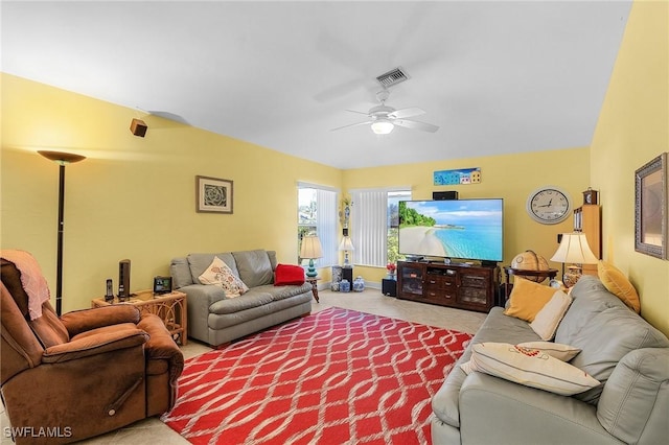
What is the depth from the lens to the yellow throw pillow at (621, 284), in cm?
201.4
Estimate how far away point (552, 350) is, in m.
1.596
